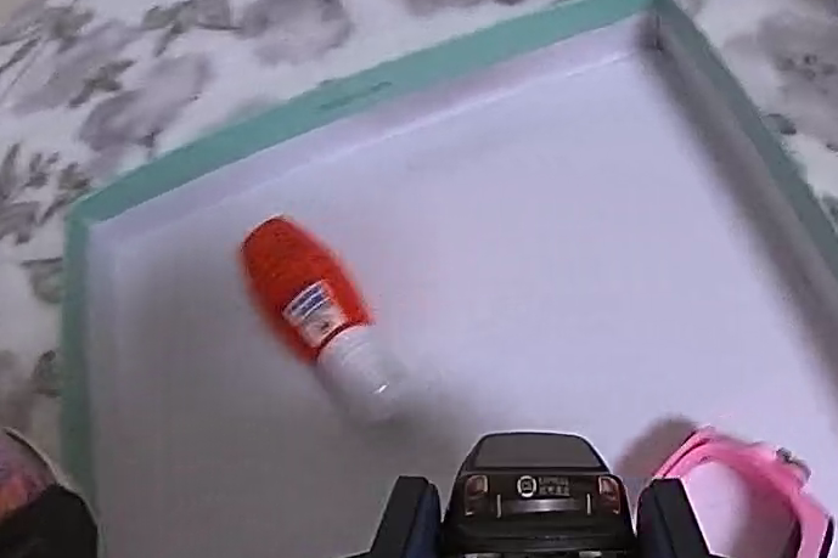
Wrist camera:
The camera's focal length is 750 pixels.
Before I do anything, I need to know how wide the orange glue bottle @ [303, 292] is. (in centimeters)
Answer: 2.6 cm
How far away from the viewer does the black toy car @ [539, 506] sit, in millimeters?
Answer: 116 mm
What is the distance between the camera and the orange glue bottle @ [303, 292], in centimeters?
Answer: 21.4 cm
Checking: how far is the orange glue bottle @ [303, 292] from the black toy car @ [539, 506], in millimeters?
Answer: 125 mm
